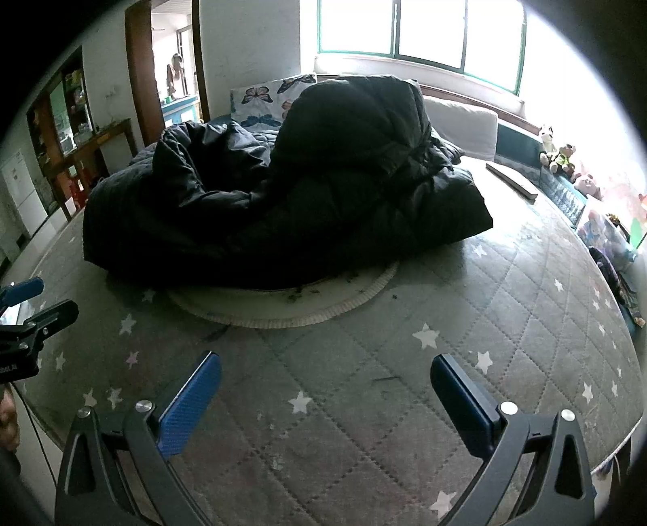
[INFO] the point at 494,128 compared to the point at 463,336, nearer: point at 463,336
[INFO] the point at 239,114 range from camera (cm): 131
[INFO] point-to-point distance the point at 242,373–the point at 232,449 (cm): 6
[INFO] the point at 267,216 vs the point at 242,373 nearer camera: point at 242,373
